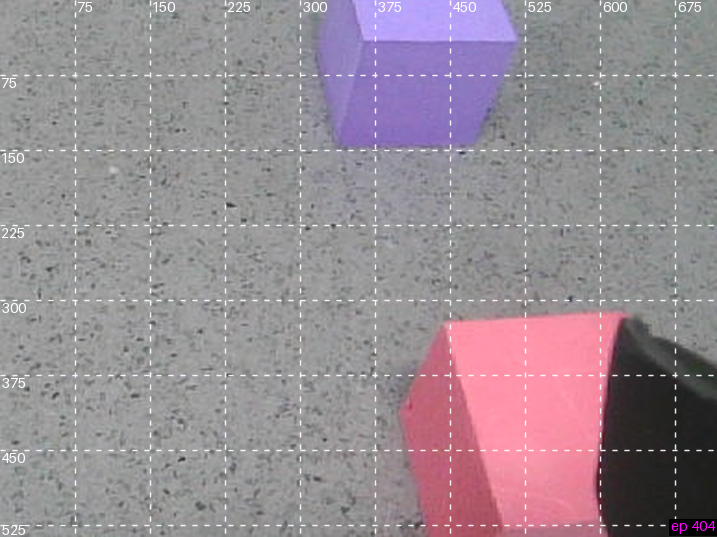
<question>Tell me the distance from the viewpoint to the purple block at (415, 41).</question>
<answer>around 33.7 centimeters</answer>
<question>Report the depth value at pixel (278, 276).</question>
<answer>around 33.6 centimeters</answer>
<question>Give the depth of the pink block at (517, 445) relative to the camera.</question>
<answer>around 24.9 centimeters</answer>
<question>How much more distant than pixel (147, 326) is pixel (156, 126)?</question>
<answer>around 5.5 centimeters</answer>
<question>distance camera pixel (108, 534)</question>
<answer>around 27.3 centimeters</answer>
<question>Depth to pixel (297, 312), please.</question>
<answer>around 32.9 centimeters</answer>
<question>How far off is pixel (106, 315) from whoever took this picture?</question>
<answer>around 31.4 centimeters</answer>
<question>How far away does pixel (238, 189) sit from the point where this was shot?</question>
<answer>around 35.7 centimeters</answer>
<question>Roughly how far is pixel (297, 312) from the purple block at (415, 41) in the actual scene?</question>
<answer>around 11.0 centimeters</answer>
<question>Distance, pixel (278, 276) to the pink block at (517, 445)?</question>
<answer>around 12.0 centimeters</answer>
